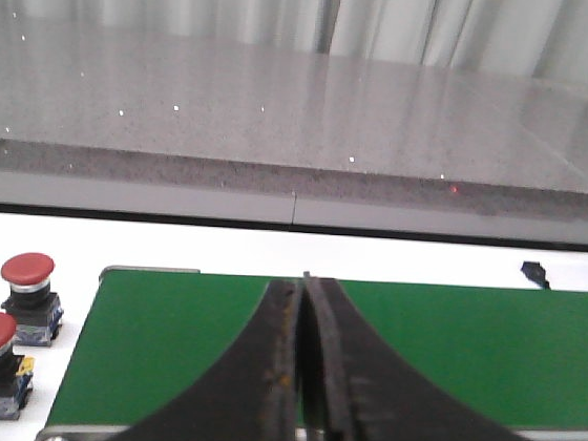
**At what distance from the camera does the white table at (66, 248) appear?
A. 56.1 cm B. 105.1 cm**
A

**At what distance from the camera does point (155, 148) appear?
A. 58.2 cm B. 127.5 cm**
A

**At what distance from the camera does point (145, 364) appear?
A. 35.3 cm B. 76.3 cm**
A

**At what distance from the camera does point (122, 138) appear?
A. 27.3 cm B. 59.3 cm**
B

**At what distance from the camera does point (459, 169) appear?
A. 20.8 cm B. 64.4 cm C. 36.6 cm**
B

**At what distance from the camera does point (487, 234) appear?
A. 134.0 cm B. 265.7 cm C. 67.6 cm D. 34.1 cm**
C

